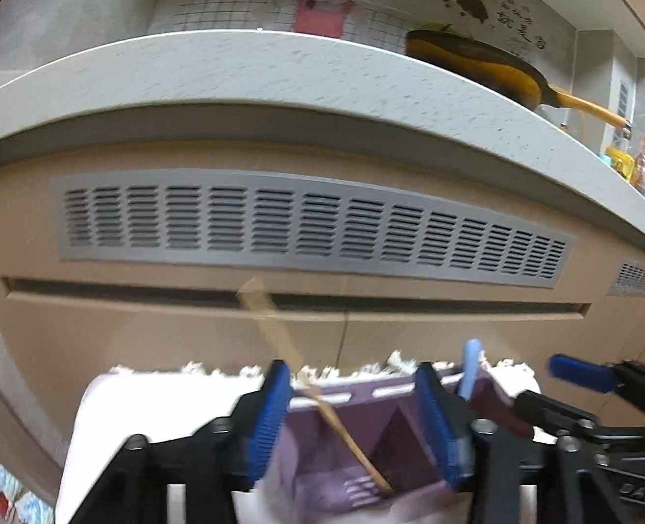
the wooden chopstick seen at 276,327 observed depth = 28.3 cm
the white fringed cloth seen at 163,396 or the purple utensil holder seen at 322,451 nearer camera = the purple utensil holder
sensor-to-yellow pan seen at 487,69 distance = 35.4 cm
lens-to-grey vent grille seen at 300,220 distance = 23.6 cm
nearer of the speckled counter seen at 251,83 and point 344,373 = the speckled counter seen at 251,83
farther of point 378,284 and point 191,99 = point 378,284
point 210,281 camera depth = 24.8 cm
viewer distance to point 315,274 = 26.0 cm
